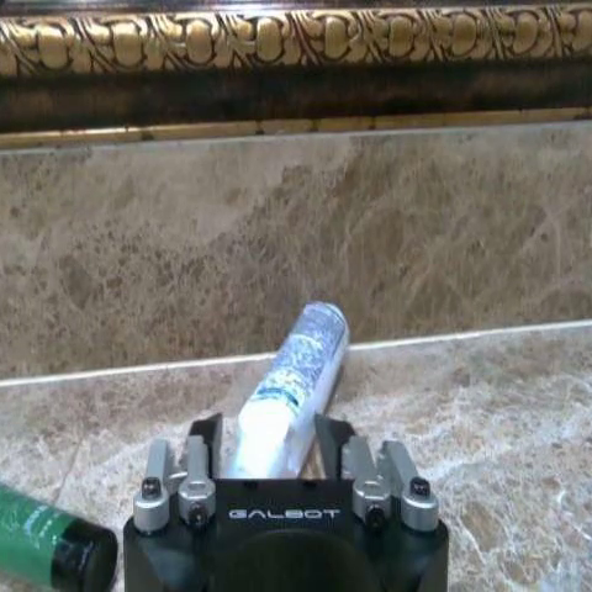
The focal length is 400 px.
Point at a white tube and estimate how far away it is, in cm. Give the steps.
Location: (286, 384)
Opposite edges: (260, 382), (326, 408)
Size in the image = √((326 - 260)² + (408 - 382)²) = 71 px
Physical size ≈ 4.2 cm
Depth = focal length × physical size / size in the image = 400 × 4.2 / 71 = 23.7 cm
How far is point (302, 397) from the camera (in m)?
0.224
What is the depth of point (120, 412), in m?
0.267
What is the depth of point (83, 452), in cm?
24.4
